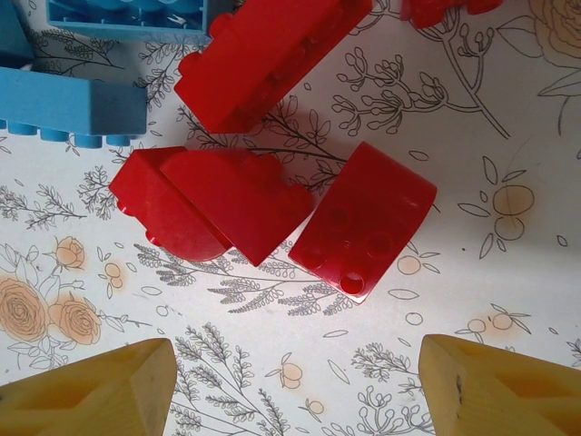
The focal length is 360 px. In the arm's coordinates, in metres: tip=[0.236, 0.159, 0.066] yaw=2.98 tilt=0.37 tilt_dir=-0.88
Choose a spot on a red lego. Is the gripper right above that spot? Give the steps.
Red lego: pixel (378, 202)
Where the gripper would land: (333, 277)
Error right in the image ≈ 0.018 m
Error up in the image ≈ 0.035 m
Image right, in the arm's axes = (cos(yaw), sin(yaw)) = (cos(2.98), sin(2.98)) = (-0.987, 0.161)
Image up, in the arm's axes = (-sin(yaw), cos(yaw)) = (-0.161, -0.987)
Move = error right × image right + error up × image up = 0.018 × (-0.987, 0.161) + 0.035 × (-0.161, -0.987) = (-0.023, -0.032) m
Goal = tip + move = (0.236, 0.159) + (-0.023, -0.032) = (0.213, 0.127) m
Length of the move = √((-0.023)² + (-0.032)²) = 0.039 m
Lined up (within 0.02 m)? 0.039 ≥ 0.02, so no
